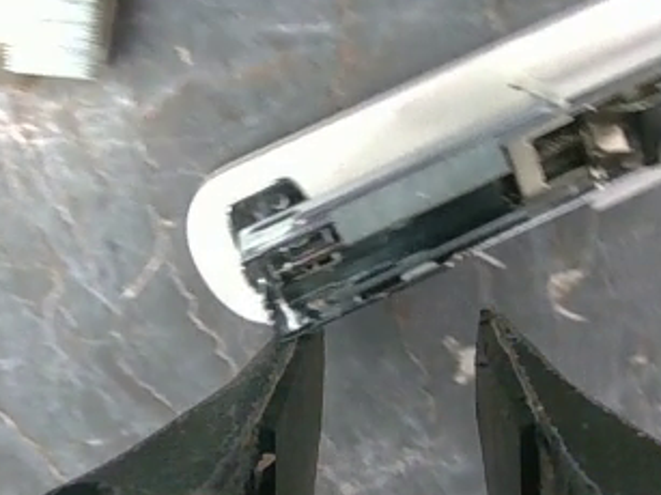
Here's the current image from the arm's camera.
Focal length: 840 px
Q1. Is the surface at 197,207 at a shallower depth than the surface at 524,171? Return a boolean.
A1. false

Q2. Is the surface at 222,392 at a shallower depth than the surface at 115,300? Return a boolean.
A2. true

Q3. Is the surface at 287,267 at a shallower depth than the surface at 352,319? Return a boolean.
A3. true

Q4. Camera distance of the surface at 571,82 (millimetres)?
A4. 144

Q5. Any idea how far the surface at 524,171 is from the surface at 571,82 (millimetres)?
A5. 26

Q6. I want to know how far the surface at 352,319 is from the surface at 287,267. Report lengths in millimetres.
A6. 32

